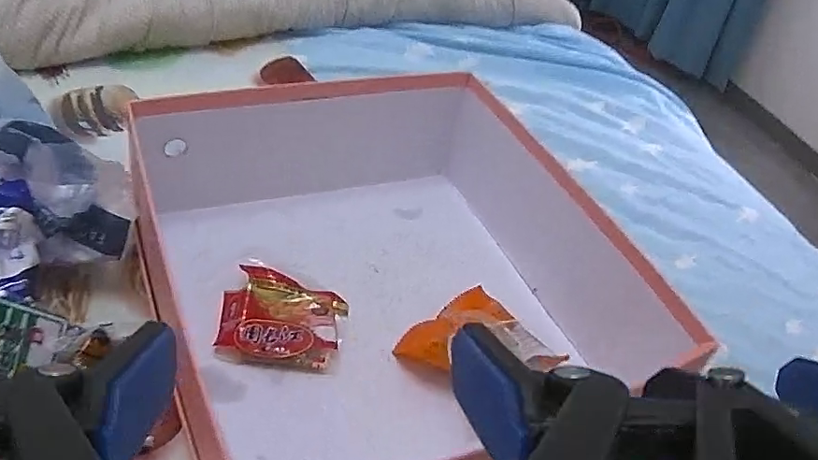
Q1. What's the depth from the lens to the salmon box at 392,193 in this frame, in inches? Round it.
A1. Looks like 25 in.

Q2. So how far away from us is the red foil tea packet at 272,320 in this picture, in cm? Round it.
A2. Its depth is about 49 cm.

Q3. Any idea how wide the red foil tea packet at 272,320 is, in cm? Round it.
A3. Somewhere near 9 cm.

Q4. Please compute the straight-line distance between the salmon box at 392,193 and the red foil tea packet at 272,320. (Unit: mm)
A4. That's roughly 205 mm.

